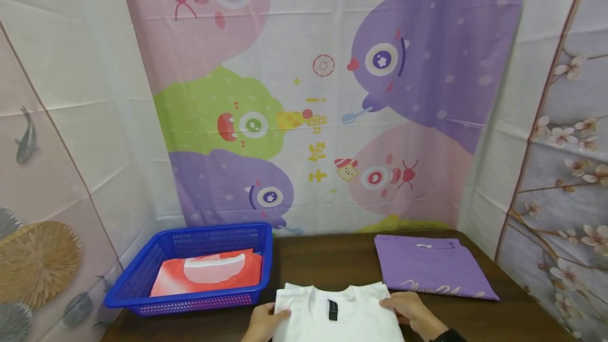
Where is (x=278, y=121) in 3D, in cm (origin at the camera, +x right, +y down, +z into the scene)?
(-7.9, -15.7, 67.1)

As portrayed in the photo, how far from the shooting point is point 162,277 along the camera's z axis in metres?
0.648

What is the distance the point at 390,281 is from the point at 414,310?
0.563 feet

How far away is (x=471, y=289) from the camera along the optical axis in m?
0.580

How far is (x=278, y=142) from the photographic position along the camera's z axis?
2.293ft

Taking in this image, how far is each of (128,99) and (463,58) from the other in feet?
2.786

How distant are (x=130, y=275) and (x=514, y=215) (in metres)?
0.955

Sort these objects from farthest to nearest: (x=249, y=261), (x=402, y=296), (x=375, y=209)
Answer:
1. (x=375, y=209)
2. (x=249, y=261)
3. (x=402, y=296)

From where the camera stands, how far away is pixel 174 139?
27.83 inches

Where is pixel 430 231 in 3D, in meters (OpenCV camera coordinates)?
(0.455, 0.242, 0.877)

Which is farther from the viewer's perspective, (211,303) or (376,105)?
(376,105)

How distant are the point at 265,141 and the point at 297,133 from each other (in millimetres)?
97

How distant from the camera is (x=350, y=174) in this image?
29.99 inches

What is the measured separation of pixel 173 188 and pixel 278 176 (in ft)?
1.012

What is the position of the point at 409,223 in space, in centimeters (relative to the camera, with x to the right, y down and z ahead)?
(37.9, 21.0, 87.8)

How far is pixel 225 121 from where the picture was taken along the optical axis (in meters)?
0.661

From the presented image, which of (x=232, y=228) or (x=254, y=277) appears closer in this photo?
(x=254, y=277)

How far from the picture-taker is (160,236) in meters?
0.696

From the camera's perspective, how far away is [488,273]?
0.666 m

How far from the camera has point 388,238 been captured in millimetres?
769

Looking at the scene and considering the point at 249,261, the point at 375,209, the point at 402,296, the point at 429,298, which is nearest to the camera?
the point at 402,296

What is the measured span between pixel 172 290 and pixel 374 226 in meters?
0.652

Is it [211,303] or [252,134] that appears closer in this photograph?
[211,303]
